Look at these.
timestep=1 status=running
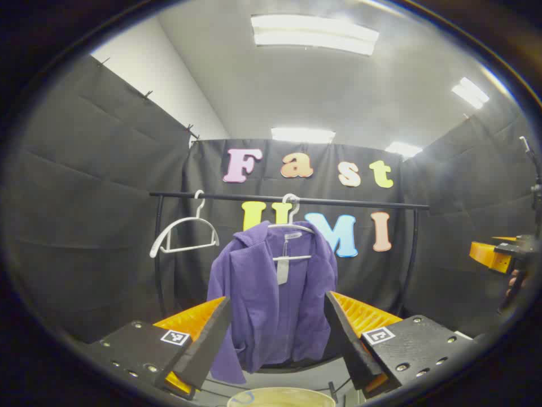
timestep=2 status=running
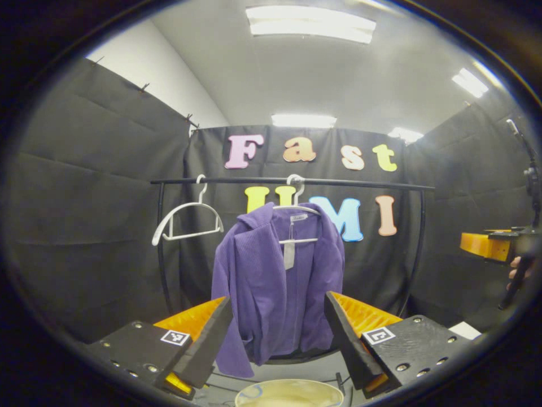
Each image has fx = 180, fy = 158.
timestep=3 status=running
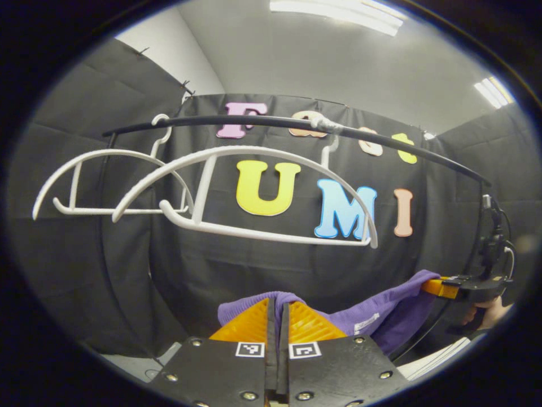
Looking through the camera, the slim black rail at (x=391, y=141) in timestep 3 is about 23.4 centimetres away.
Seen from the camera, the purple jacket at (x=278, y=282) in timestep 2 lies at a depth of 38.4 centimetres.
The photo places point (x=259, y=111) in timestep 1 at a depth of 235.9 centimetres.
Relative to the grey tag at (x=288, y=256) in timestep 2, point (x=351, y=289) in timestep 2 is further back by 52.3 centimetres.
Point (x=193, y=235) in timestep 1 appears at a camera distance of 117.9 centimetres.
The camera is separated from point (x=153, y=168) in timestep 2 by 102.4 centimetres.
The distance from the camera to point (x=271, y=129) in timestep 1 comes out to 285.7 centimetres.
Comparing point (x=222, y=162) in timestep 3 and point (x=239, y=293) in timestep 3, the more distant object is point (x=222, y=162) in timestep 3.
